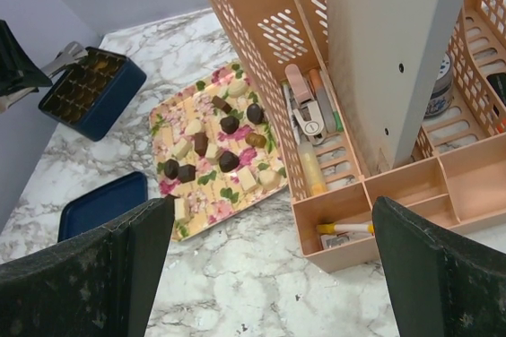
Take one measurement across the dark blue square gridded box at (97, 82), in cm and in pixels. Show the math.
Physical size ≈ 18.1 cm
Edges: (67, 125), (119, 54)
Size in the image = √((119 - 67)² + (125 - 54)²) = 88 px
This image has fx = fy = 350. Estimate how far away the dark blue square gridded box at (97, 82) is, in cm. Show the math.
Depth = focal length × physical size / size in the image = 350 × 18.1 / 88 = 72.0 cm
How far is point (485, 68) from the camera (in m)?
0.481
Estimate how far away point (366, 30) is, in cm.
34.6
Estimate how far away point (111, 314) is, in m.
0.098
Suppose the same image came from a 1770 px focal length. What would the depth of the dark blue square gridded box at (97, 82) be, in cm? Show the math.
Depth = focal length × physical size / size in the image = 1770 × 18.1 / 88 = 364.1 cm
